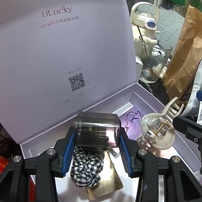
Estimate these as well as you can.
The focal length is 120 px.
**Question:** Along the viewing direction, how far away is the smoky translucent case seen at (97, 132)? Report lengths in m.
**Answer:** Estimated at 0.095 m.

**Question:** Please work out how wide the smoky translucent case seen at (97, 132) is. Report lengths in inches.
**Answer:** About 1.5 in across.

